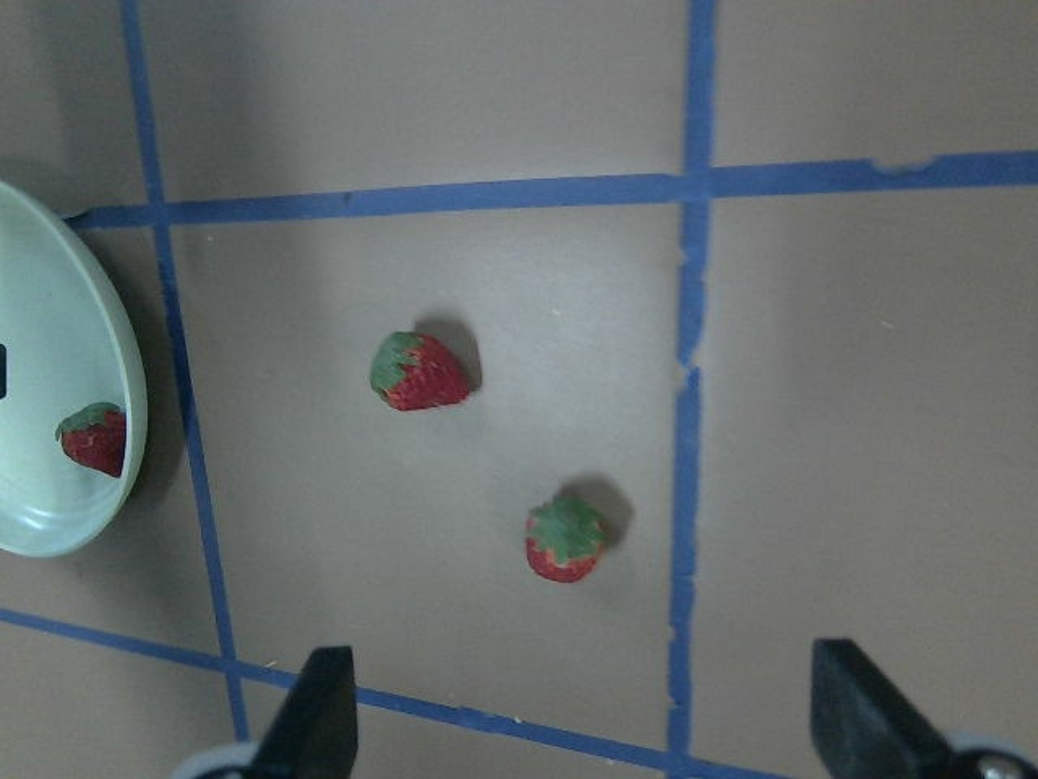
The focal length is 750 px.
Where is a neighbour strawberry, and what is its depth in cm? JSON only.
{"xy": [563, 528], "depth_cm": 27.8}
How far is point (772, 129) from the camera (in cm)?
24.1
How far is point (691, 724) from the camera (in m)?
0.309
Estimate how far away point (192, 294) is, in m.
0.342
